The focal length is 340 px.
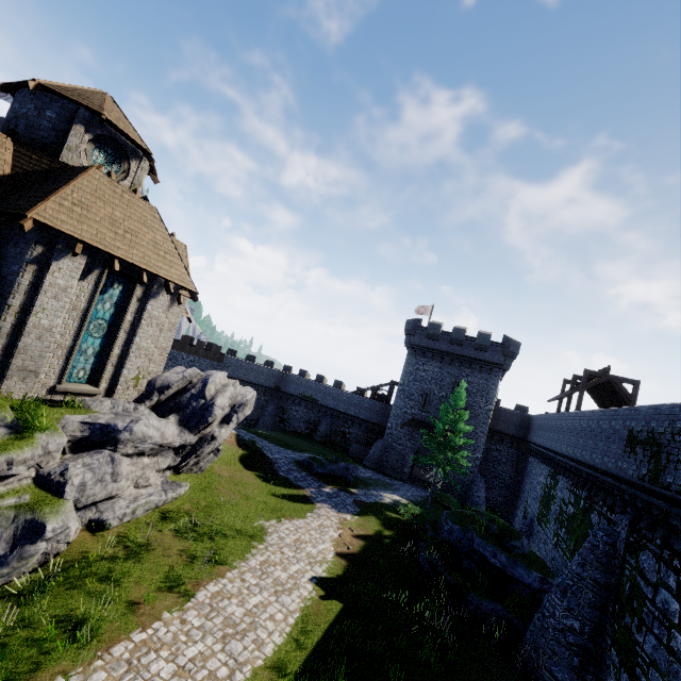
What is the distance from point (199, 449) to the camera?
1694 cm

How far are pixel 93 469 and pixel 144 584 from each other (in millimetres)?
3981

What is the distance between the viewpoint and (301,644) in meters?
10.3

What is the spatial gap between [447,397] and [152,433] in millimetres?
29427

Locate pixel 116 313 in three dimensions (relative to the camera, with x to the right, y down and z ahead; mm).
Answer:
(-9435, -1143, 14344)

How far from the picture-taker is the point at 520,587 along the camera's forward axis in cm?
1532

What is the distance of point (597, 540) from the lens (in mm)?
12664

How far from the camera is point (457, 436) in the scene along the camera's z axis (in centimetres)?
2870

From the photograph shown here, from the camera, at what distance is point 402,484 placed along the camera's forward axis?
33344mm

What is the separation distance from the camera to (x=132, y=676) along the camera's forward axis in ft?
25.9

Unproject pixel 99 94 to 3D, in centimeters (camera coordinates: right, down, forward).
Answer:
(-1171, -1197, 1655)

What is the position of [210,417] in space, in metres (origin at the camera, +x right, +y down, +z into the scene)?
(-6.40, 3.79, 16.72)

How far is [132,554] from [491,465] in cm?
3401

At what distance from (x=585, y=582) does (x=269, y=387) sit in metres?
39.3

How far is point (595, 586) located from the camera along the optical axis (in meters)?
12.0

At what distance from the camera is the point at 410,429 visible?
36.8 metres

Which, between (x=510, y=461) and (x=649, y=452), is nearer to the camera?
(x=649, y=452)

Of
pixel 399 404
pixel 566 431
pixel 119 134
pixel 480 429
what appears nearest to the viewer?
pixel 119 134

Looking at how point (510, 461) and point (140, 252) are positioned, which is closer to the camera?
point (140, 252)

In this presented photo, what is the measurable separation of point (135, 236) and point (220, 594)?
1401 centimetres

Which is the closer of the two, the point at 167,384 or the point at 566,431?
the point at 167,384

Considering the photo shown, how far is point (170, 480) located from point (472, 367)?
1172 inches

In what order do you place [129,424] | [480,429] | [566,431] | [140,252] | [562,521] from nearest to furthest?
[129,424] < [140,252] < [562,521] < [566,431] < [480,429]
